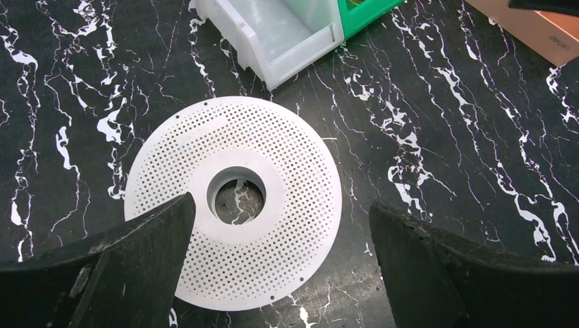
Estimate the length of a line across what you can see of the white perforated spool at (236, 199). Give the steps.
Physical span ≈ 19.6 cm
Edge pixels: (179, 112), (295, 288)
Apparent span = √((295 − 179)² + (288 − 112)²) = 211 px
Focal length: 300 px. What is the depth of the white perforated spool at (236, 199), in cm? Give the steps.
Distance = focal length × physical span / apparent span = 300 × 19.6 / 211 = 27.9 cm
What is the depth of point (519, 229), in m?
0.36
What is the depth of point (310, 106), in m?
0.38
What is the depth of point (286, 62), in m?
0.34
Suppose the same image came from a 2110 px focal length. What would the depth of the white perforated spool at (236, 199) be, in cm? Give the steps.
Distance = focal length × physical span / apparent span = 2110 × 19.6 / 211 = 196.0 cm
